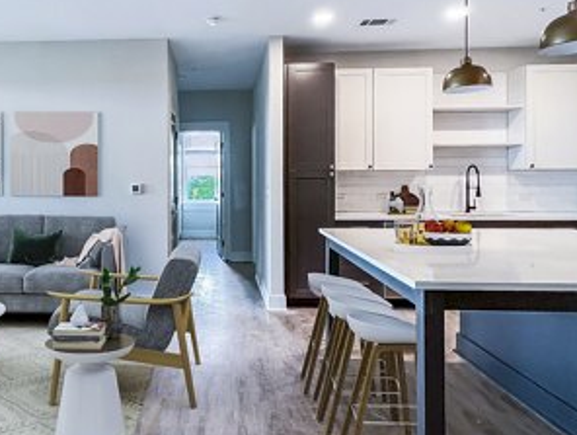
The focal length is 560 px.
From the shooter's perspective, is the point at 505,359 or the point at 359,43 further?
the point at 359,43

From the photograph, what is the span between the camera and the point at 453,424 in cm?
318

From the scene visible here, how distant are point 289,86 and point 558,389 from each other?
342 cm

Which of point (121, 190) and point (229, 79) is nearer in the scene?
point (121, 190)

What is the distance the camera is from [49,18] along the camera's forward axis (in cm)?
442

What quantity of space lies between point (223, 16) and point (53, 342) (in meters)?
3.12

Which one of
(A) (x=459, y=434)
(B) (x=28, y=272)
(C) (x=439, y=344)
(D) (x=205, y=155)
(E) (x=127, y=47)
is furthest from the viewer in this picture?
(D) (x=205, y=155)

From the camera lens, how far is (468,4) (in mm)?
4662

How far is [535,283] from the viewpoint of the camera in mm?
2252

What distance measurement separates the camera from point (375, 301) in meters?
3.14

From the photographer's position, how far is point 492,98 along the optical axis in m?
6.15

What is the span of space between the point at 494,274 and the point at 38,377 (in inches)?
106

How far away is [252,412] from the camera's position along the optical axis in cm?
313

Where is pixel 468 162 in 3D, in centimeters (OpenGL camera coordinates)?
(183, 60, -637)

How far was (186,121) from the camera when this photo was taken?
8.64 metres

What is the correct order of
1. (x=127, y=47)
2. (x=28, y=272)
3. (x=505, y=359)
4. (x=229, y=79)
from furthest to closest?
(x=229, y=79), (x=127, y=47), (x=28, y=272), (x=505, y=359)

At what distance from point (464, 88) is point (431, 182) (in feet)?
7.67

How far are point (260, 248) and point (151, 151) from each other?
1995 millimetres

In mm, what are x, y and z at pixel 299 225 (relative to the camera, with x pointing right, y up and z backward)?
(68, -62, -5634)

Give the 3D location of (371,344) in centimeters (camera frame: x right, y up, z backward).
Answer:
(33, -53, -255)

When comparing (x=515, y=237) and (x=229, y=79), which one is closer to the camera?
(x=515, y=237)

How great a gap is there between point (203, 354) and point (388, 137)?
119 inches

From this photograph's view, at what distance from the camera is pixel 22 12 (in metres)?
4.21
